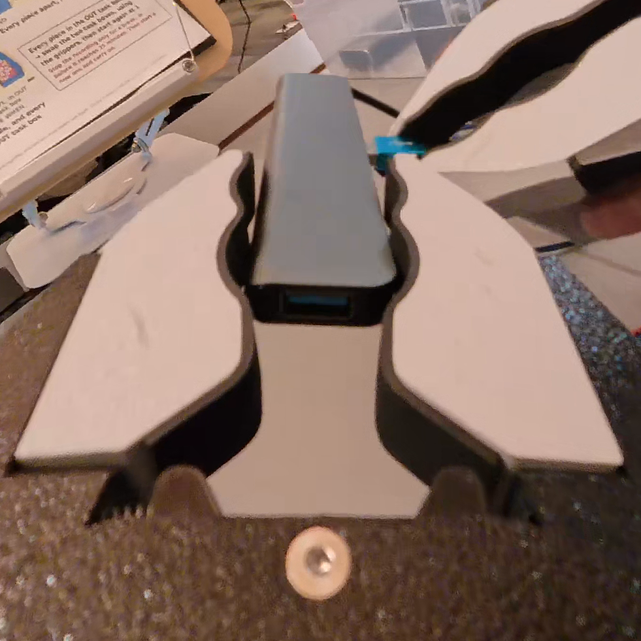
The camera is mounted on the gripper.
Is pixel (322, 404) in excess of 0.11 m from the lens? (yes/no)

yes

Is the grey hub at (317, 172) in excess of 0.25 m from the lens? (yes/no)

no

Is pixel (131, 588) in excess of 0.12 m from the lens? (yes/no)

no

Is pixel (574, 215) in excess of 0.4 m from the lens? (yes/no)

no

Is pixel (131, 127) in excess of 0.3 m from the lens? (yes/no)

yes

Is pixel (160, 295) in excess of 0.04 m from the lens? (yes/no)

yes

